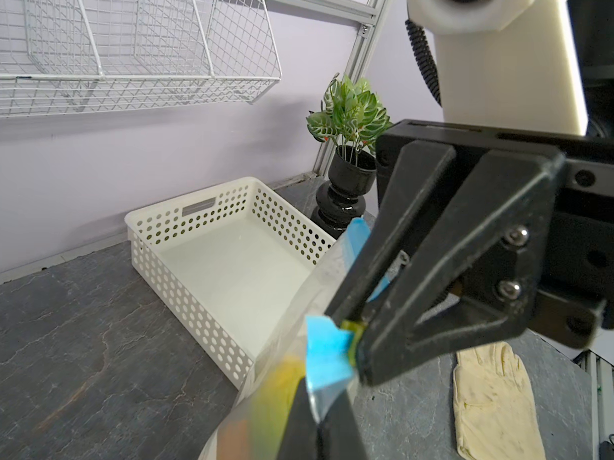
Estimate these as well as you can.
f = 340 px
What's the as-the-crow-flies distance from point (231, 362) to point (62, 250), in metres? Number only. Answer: 0.318
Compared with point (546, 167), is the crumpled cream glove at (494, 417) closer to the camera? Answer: no
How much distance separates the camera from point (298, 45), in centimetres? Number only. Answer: 65.3
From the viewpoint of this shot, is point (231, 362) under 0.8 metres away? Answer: yes
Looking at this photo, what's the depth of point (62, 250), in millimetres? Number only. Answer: 519
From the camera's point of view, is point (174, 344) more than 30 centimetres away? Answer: yes
